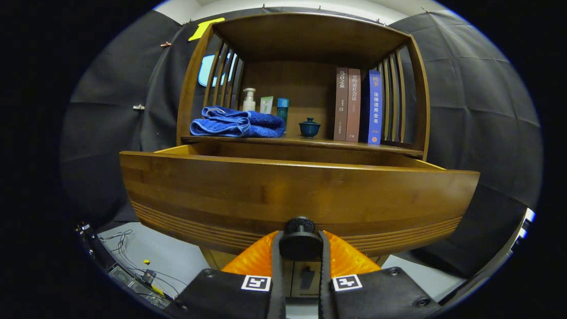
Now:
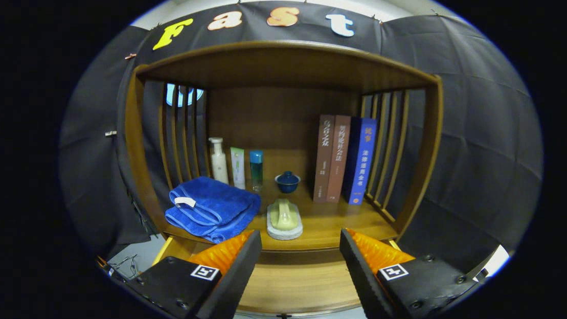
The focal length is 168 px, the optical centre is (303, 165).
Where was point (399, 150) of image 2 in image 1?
[401, 87]
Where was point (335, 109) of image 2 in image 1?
hidden
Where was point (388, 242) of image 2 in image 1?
[414, 159]
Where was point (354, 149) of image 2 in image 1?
[366, 94]
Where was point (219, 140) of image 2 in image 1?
[252, 89]
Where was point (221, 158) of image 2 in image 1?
[251, 103]
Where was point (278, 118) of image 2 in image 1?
[302, 83]
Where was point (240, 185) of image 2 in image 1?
hidden
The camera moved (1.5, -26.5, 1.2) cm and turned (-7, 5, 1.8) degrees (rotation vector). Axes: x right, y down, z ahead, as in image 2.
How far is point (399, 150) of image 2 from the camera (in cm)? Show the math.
Same point in image 1: (401, 87)
Lens distortion: too large to triangulate
Depth by eye ≈ 34.3 cm
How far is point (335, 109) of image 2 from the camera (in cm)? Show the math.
Same point in image 1: hidden, so can't triangulate
Depth by eye ≈ 53.3 cm
